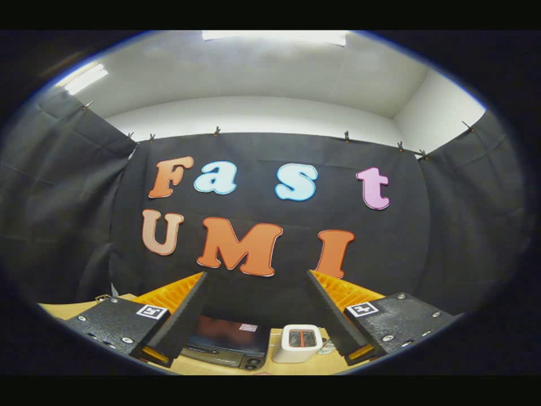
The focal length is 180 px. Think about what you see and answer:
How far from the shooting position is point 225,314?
71.6 cm

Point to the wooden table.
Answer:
[78, 309]

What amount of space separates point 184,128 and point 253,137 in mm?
1366

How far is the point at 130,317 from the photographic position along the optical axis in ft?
0.175

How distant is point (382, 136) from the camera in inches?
76.64

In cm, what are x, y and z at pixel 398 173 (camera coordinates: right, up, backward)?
(77.1, 20.7, -90.7)

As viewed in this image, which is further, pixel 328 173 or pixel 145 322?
pixel 328 173

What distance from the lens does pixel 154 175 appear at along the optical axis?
0.963 meters

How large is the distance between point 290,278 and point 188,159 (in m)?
0.908

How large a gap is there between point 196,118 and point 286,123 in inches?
41.97

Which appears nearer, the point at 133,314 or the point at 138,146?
the point at 133,314

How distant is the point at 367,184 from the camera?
88.8cm

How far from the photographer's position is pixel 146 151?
3.387 feet

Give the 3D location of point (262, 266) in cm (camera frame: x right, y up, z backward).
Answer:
(-3.1, -32.4, -77.9)

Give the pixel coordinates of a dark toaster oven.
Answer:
(225, 342)

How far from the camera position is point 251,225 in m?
0.838

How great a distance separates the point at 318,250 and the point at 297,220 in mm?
184

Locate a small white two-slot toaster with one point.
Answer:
(299, 342)

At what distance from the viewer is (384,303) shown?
7.2cm

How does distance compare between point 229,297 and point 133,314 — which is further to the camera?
point 229,297
